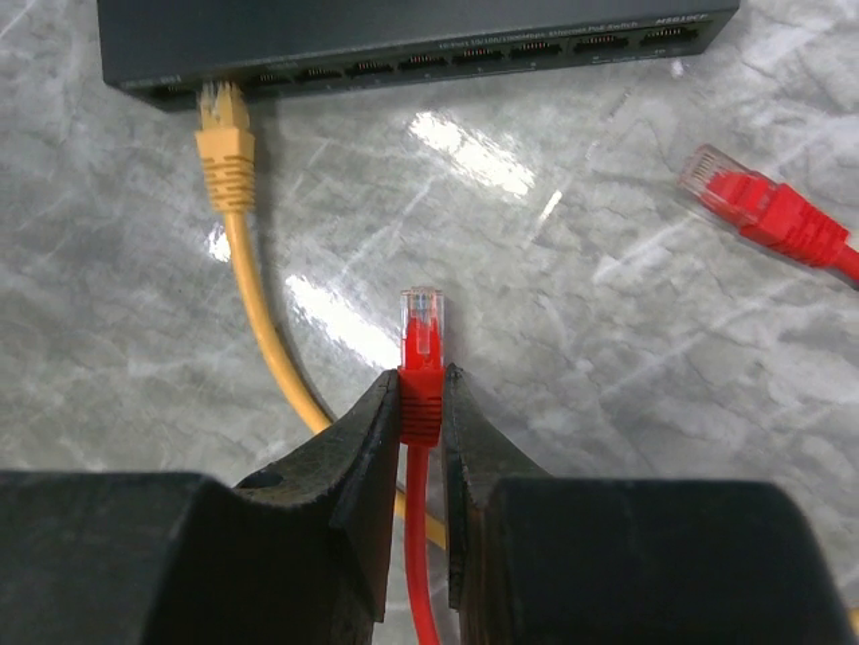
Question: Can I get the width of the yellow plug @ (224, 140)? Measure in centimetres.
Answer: approx. 1.4 centimetres

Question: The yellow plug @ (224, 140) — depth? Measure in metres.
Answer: approx. 0.143 metres

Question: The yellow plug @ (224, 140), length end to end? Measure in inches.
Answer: approx. 1.4 inches

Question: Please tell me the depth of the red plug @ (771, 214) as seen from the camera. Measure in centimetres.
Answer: approx. 12.7 centimetres

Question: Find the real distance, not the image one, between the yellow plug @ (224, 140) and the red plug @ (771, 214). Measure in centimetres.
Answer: approx. 14.2 centimetres

